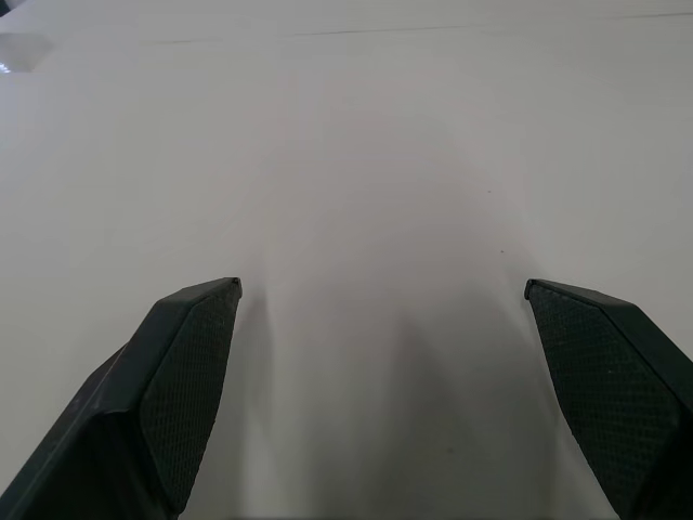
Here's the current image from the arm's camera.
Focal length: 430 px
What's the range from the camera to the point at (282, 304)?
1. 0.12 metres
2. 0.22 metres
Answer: 1
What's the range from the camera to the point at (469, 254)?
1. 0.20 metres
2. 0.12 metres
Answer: 2
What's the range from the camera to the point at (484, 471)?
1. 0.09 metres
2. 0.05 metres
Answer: 1
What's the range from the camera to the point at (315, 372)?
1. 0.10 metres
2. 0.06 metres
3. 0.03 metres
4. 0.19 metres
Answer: 1
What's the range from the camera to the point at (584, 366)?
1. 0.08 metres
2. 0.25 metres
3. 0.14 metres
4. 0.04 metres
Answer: 1
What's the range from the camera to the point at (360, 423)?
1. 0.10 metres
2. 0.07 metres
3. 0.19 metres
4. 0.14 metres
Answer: 1
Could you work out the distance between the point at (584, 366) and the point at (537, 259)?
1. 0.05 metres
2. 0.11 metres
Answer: 1
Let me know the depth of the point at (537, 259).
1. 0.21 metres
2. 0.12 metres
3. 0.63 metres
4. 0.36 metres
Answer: 2
